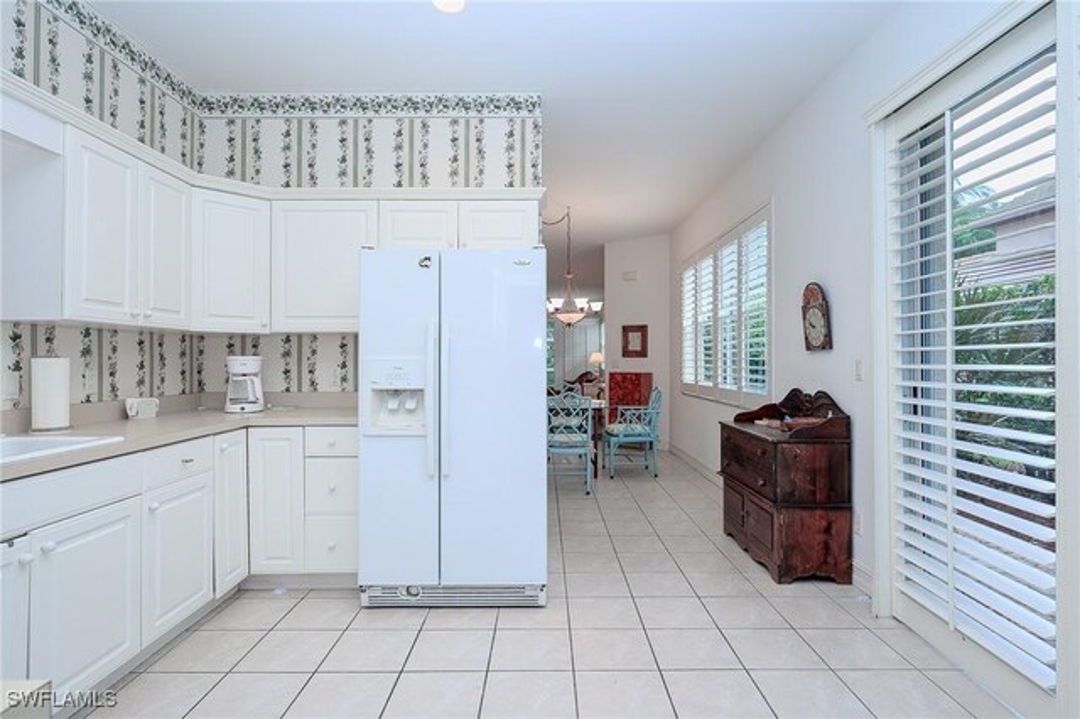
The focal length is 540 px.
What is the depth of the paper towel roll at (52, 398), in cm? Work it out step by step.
Edge pixels: (50, 357), (50, 431)
Actual size ≈ 29.9 cm
Size in the image = 431 - 357 = 74 px
Distance = focal length · actual size / size in the image = 540 · 29.9 / 74 = 218.2 cm
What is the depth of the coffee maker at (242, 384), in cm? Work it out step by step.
Edge pixels: (244, 355), (244, 412)
Actual size ≈ 32.3 cm
Size in the image = 412 - 355 = 57 px
Distance = focal length · actual size / size in the image = 540 · 32.3 / 57 = 306.0 cm
